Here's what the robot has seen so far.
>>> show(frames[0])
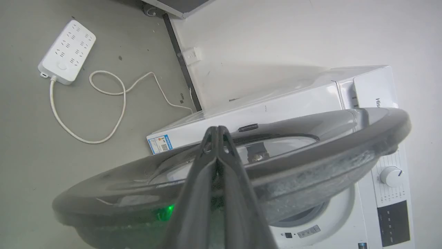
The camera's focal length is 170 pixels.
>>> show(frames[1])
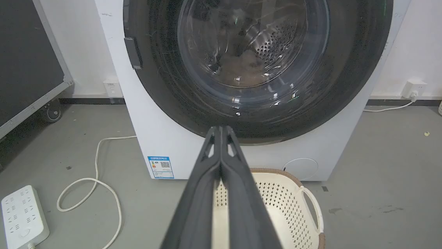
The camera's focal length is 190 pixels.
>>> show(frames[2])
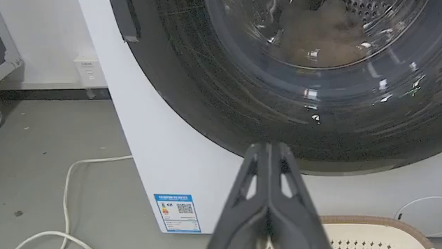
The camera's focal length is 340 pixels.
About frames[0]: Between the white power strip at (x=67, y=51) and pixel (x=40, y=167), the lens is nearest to pixel (x=40, y=167).
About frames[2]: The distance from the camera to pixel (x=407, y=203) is 53.7 cm.
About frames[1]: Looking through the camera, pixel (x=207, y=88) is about 47.4 cm away.
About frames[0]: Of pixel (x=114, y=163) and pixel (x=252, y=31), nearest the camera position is pixel (x=114, y=163).
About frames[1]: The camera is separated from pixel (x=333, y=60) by 37.8 cm.
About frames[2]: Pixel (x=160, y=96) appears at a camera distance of 49.3 cm.
